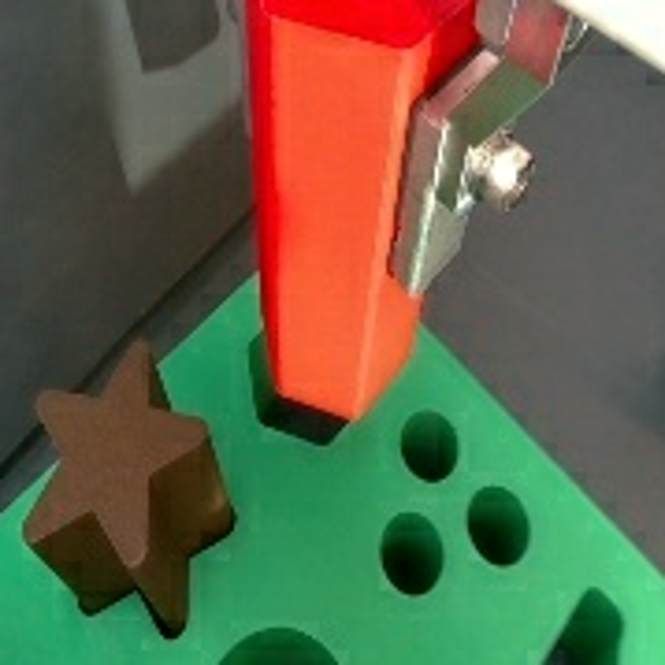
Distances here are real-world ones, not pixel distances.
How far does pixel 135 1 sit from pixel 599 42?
1.022ft

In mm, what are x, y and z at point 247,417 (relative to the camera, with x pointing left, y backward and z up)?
(33, -227, -25)

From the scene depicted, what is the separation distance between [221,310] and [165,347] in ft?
0.22

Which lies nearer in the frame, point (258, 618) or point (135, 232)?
point (258, 618)

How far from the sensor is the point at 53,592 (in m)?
0.20

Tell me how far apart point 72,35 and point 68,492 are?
0.19m

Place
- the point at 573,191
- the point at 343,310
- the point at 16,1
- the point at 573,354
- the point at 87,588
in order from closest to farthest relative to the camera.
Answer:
the point at 343,310 < the point at 87,588 < the point at 16,1 < the point at 573,354 < the point at 573,191

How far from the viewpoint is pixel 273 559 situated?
20.4 cm

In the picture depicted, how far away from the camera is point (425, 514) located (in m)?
0.21

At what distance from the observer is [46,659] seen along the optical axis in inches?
7.48

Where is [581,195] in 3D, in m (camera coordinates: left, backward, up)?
(-0.145, -0.343, 0.061)

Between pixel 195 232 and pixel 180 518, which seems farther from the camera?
pixel 195 232

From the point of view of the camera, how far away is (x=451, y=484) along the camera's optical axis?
0.21 metres

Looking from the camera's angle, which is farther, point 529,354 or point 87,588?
point 529,354

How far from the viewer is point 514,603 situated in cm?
19.7

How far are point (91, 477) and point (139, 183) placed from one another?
0.529 feet

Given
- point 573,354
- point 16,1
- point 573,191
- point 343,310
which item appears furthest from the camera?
point 573,191

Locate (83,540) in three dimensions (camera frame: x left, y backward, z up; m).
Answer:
(0.071, -0.165, -0.045)

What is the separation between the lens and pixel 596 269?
1.048ft

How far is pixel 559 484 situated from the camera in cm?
21.5

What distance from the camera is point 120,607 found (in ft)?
0.65

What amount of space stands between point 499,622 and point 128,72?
251 mm
